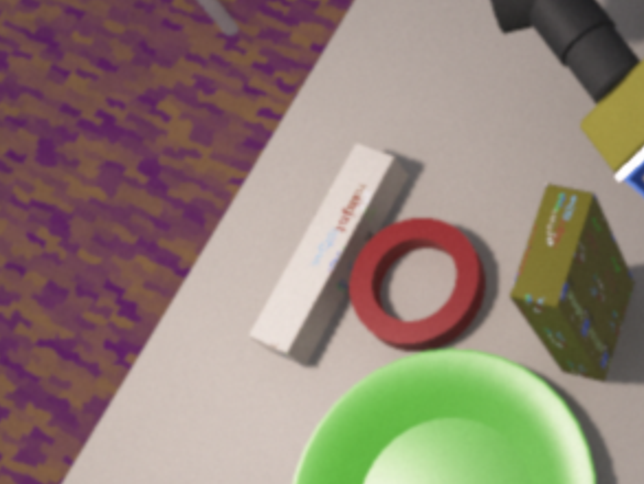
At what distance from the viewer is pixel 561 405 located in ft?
3.492

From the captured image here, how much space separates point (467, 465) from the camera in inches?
43.05

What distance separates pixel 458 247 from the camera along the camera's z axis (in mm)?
1151

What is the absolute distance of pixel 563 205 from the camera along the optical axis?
0.954m
